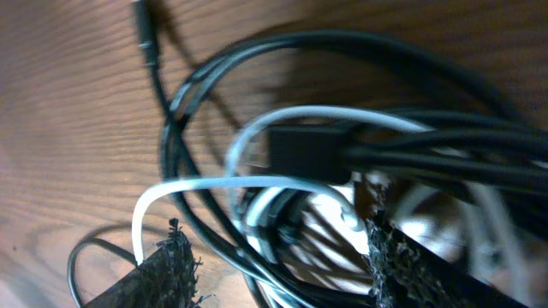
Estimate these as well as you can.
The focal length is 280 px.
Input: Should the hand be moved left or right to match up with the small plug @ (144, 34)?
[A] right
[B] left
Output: [B] left
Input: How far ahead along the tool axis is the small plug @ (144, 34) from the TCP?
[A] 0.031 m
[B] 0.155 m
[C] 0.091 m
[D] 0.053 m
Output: [D] 0.053 m
